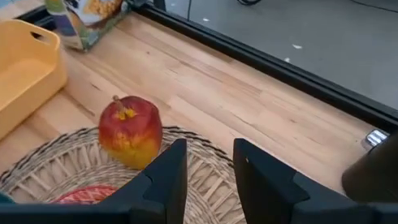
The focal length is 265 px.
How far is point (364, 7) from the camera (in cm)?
217.4
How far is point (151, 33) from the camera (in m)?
0.538
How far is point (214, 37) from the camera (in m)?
0.502
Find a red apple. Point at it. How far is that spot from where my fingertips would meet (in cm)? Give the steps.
Where the fingertips would meet: at (213, 147), depth ~ 10.9 cm
Red apple: at (129, 131), depth ~ 28.0 cm
Forward = object depth - fingertip depth = 28.0 - 10.9 = 17.1 cm
Right of the fingertips ~ -7.2 cm
Down from the fingertips ~ 1.2 cm
Total distance = sqrt(forward**2 + right**2 + down**2) = sqrt(17.1**2 + (-7.2)**2 + 1.2**2) = 18.6 cm
